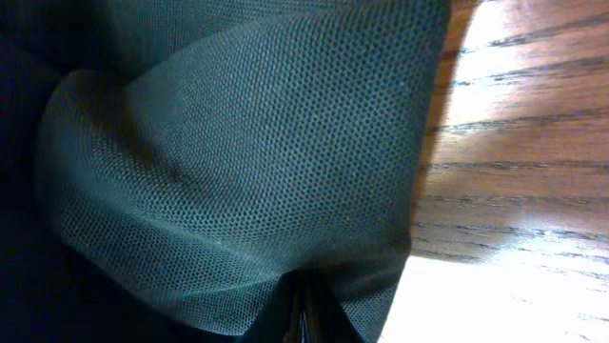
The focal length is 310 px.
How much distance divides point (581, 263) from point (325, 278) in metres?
0.060

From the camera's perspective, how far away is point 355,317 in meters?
0.093

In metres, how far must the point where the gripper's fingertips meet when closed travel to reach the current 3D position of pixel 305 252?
0.019

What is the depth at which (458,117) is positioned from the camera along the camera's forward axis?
68mm

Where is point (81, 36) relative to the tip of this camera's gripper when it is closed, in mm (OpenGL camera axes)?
(-74, 80, -8)

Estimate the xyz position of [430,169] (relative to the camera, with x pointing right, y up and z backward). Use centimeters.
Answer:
(3.2, 0.0, -7.6)

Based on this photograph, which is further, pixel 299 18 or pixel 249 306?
pixel 249 306

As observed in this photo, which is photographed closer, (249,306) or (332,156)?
(332,156)

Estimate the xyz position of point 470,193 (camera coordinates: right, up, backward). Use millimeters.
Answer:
(40, -6, -73)

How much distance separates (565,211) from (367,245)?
43 mm

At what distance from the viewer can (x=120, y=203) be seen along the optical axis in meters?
0.084

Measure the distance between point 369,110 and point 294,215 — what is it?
0.030 meters

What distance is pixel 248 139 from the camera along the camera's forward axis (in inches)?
2.84

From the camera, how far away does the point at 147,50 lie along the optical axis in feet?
0.318

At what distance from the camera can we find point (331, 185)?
0.071m

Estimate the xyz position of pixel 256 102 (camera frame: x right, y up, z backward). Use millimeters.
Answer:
(-10, 15, -70)

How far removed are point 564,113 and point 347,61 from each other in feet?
0.139

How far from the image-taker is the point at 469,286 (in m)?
0.084

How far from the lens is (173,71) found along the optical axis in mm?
82

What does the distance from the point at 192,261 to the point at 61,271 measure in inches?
1.52

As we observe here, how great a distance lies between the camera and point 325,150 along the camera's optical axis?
0.224ft

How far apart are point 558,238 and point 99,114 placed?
4.67 inches

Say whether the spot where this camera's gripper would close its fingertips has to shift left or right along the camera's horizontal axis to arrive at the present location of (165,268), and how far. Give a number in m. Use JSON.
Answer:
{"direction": "left", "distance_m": 0.040}

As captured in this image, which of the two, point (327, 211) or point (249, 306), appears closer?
point (327, 211)
